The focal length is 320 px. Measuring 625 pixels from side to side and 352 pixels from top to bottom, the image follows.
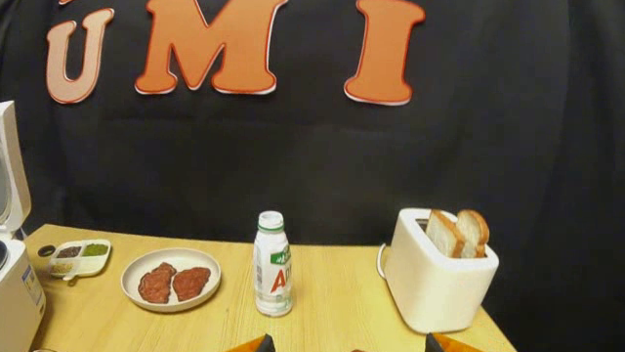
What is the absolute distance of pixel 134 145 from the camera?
2.469ft

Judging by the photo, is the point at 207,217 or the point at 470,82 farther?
the point at 207,217

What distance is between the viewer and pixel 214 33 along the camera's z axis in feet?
2.186

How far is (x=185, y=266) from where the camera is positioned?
2.010 feet

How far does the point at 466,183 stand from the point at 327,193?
37.7 cm

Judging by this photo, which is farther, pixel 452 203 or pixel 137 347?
pixel 452 203

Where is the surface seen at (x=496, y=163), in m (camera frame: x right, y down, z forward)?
(0.501, -0.048, 0.752)

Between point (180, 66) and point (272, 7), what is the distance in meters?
0.274

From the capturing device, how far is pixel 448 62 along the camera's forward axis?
0.684m

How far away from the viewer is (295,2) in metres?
0.646

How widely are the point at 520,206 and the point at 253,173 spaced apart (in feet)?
2.517

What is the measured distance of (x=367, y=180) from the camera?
0.775 metres

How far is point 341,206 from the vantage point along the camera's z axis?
2.617 feet

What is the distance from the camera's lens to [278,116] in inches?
28.84

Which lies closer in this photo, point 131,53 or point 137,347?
point 137,347

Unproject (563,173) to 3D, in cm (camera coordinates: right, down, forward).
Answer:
(71.8, -2.7, 68.9)

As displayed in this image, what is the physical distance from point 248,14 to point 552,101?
2.876 ft
